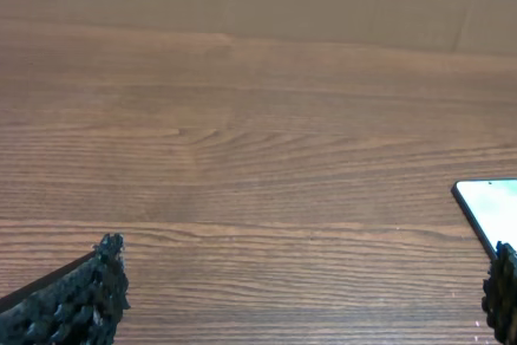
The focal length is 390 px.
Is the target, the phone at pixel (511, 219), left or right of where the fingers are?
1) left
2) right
2)
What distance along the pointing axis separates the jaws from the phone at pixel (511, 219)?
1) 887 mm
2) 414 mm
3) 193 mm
3)
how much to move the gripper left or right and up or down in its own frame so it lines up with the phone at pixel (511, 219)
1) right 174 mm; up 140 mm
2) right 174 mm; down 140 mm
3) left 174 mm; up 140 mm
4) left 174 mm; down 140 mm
2)
